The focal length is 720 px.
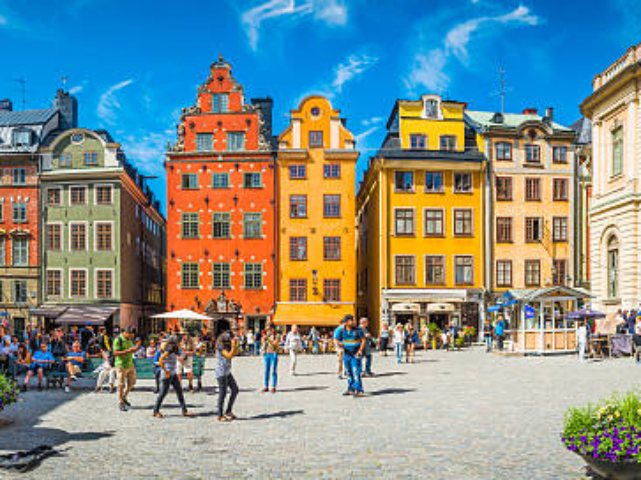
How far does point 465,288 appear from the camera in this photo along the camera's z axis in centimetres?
4612

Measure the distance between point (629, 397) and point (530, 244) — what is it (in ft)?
133

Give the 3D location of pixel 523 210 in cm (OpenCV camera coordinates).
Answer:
(1325, -191, 4743)

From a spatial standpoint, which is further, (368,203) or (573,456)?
(368,203)

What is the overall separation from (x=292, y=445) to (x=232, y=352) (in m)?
3.13

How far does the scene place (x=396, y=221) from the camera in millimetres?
45921

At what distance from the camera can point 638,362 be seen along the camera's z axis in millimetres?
24562

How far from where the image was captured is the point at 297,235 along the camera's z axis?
45789mm

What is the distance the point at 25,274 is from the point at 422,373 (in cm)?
3257

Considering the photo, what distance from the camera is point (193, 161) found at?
45489 mm

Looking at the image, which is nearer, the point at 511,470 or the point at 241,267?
the point at 511,470

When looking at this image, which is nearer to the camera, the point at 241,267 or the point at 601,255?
the point at 601,255

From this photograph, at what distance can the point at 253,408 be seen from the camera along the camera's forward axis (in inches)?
613

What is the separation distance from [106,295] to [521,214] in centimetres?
2762

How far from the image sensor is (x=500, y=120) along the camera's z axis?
51199 mm

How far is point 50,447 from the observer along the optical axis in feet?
34.9

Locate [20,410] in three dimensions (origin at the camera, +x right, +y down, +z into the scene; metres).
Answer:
(-6.41, 3.64, 15.16)

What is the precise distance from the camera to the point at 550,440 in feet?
37.0

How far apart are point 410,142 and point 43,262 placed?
2548 centimetres

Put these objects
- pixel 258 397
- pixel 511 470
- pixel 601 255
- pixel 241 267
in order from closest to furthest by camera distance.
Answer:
1. pixel 511 470
2. pixel 258 397
3. pixel 601 255
4. pixel 241 267

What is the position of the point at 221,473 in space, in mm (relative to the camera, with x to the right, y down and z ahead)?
(-1266, 2988, 9153)

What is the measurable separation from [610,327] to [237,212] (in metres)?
22.9

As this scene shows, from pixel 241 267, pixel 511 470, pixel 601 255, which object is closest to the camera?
pixel 511 470
